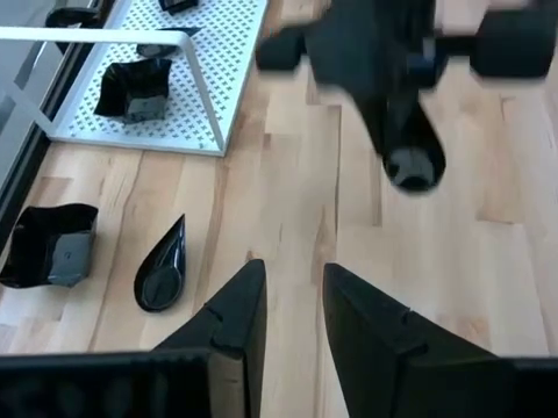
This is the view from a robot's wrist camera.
<question>Tell me the distance from the camera to the surface at 350,288.
Options: 4.0 cm | 8.7 cm | 19.0 cm</question>
<answer>8.7 cm</answer>
<question>Tell me the distance from the viewpoint to the surface at 143,156.
Options: 13.6 cm | 24.4 cm | 44.0 cm</question>
<answer>44.0 cm</answer>
<question>What is the distance between the camera and the surface at 520,293?
Options: 50.7 cm | 33.7 cm | 115.1 cm | 76.4 cm</question>
<answer>33.7 cm</answer>
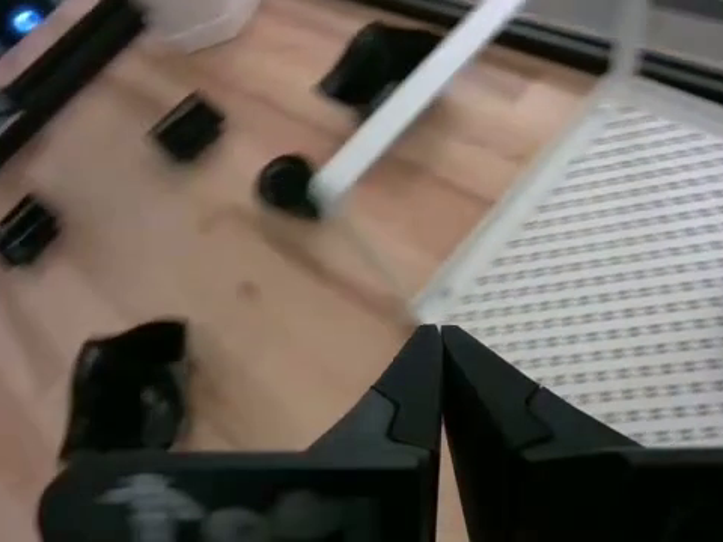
<question>Tell me the distance from the camera to the surface at 589,225.
Options: 49.5 cm | 29.9 cm | 18.1 cm | 81.8 cm</question>
<answer>29.9 cm</answer>
<question>Tell me the distance from the viewpoint to the surface at 711,200.
Options: 27.9 cm | 53.4 cm</question>
<answer>27.9 cm</answer>
<question>What is the distance between the camera and the surface at 130,98?
Options: 115.6 cm | 53.5 cm</question>
<answer>53.5 cm</answer>
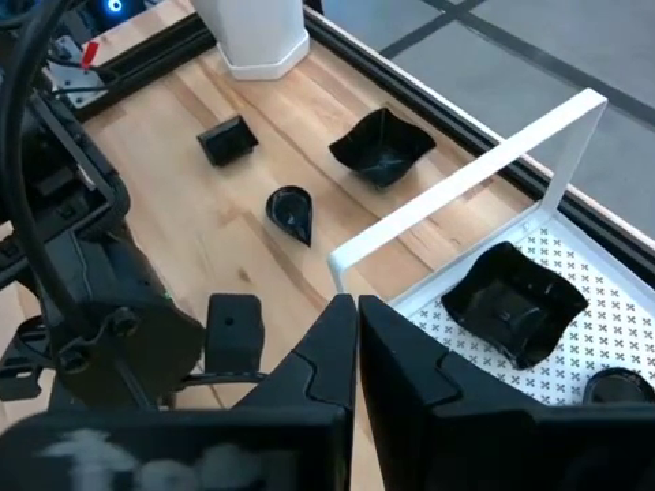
<question>Tell me the distance from the camera to the surface at 188,205.
Options: 51.8 cm | 27.0 cm</question>
<answer>51.8 cm</answer>
<question>Tell me the distance from the viewpoint to the surface at 389,262.
Options: 63.5 cm | 30.4 cm | 43.9 cm | 91.7 cm</question>
<answer>43.9 cm</answer>
<question>What is the distance between the camera and the surface at 335,352?
Options: 7.4 cm | 4.9 cm</question>
<answer>7.4 cm</answer>
